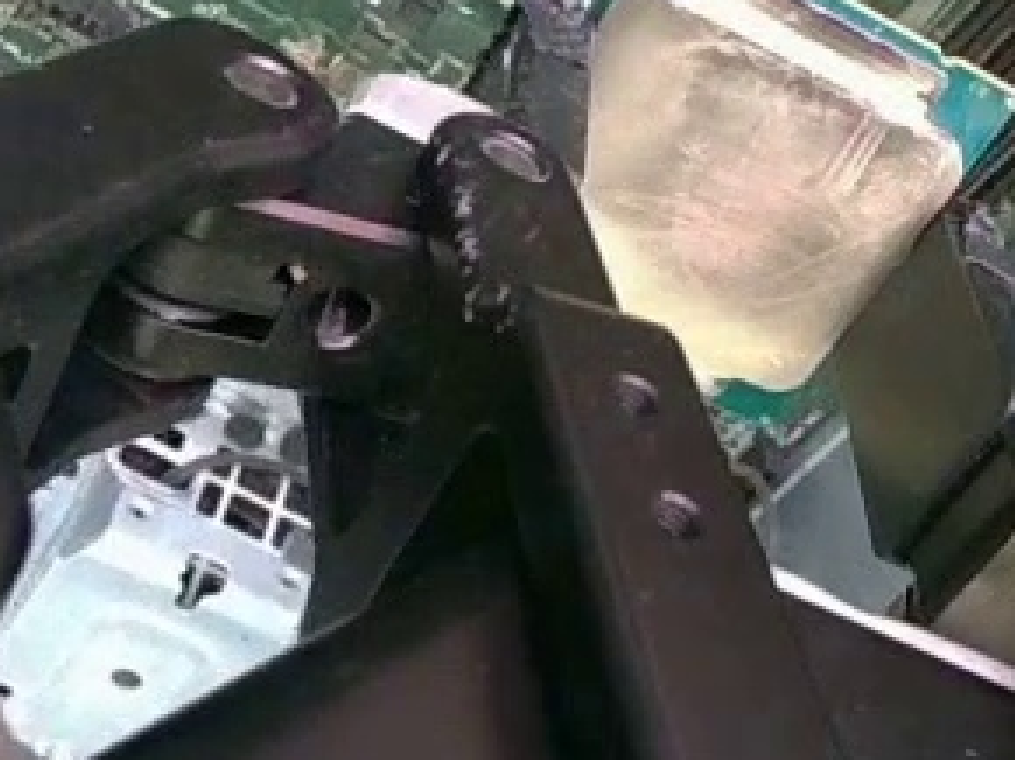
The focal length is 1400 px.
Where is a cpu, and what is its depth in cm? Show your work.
Position in the image: (764, 180)
Opposite edges: (588, 70), (900, 257)
Apparent span = √((900 − 588)² + (257 − 70)²) = 364 px
Real span ≈ 4.0 cm
Depth = focal length × real span ÷ apparent span = 1400 × 4.0 ÷ 364 = 15.4 cm
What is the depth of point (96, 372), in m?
0.10
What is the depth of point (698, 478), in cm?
8.3
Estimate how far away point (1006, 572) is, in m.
0.11
